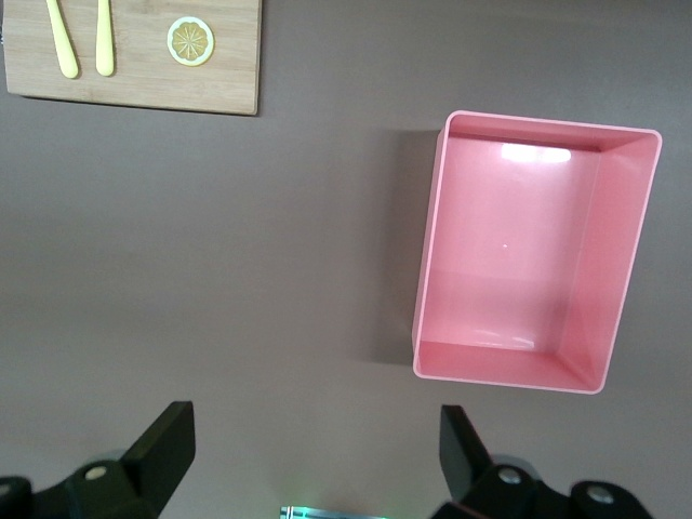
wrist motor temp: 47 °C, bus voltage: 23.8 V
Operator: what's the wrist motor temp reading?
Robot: 47 °C
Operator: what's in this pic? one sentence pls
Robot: A robot gripper's two black fingers over a grey surface with an empty pink bin and part of a wooden board holding two pale yellow handle-like items and a citrus slice.
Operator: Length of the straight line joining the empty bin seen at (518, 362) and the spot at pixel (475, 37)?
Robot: 43.7 cm
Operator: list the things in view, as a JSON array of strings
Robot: ["pink bin", "wooden board", "citrus slice", "two pale yellow handle-like items", "black gripper fingers", "shiny teal item at bottom edge", "grey surface"]
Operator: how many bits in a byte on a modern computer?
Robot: 8 bits
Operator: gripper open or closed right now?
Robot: open
